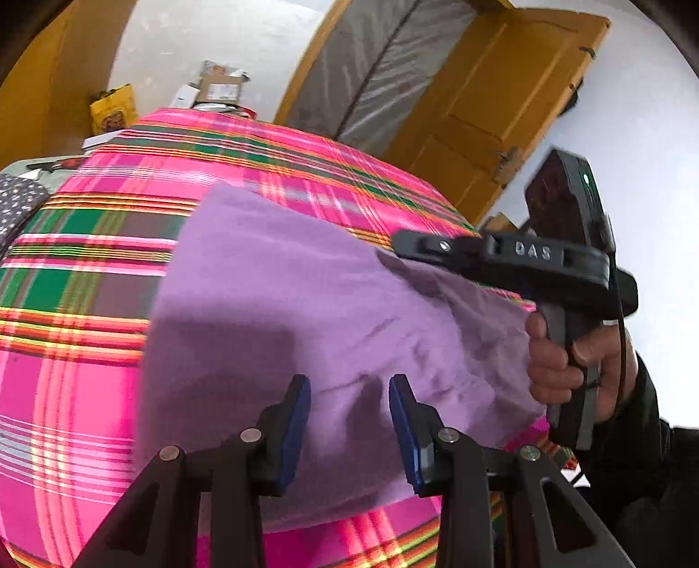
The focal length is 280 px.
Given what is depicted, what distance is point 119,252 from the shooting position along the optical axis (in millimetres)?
148

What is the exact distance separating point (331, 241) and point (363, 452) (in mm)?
145

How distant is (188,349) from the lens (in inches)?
4.62

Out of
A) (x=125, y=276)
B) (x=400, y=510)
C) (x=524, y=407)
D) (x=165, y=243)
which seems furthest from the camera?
(x=524, y=407)

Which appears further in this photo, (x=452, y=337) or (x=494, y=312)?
(x=494, y=312)

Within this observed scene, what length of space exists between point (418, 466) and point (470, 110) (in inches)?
59.32

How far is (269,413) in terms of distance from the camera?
8.5 cm

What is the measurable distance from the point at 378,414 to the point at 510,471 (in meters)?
0.091

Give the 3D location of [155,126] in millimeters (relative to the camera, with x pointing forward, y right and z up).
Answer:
(319, -314, 268)

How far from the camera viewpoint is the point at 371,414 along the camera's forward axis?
0.455 feet

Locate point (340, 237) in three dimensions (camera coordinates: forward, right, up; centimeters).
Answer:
(21.1, -0.7, 3.6)

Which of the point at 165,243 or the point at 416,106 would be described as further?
the point at 416,106

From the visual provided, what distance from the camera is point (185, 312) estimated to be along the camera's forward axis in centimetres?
12.8

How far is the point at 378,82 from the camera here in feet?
4.636

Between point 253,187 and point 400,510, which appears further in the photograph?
point 253,187

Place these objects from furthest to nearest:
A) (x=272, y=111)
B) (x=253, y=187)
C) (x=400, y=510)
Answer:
(x=272, y=111), (x=253, y=187), (x=400, y=510)

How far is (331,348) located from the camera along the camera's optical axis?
15.8 cm

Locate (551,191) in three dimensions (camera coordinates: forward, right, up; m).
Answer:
(0.158, 0.149, 0.072)

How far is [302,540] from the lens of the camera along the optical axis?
3.27 inches

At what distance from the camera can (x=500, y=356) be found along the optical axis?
242 mm

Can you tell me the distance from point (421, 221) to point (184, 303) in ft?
1.314

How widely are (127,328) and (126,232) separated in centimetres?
9.2

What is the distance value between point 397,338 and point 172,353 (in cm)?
14.1
